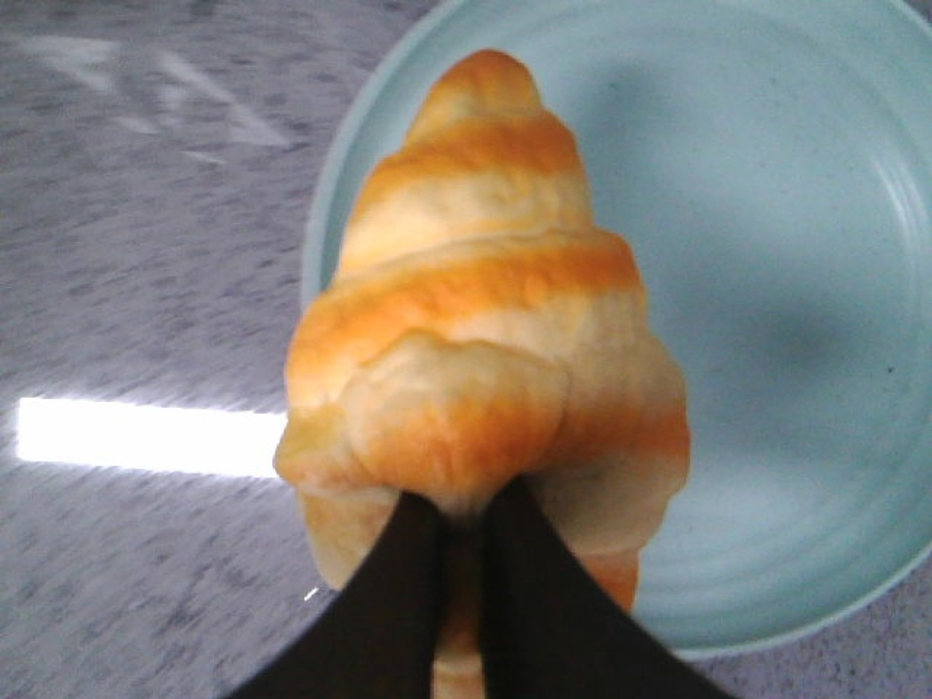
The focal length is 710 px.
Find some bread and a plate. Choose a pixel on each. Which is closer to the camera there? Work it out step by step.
Bread: at (476, 348), depth ≈ 10.7 cm
Plate: at (755, 131), depth ≈ 21.4 cm
Compare the depths: 10.7 < 21.4
Closer to the camera: bread
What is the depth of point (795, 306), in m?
0.22
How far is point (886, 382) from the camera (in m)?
0.22
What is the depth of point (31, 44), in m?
0.22
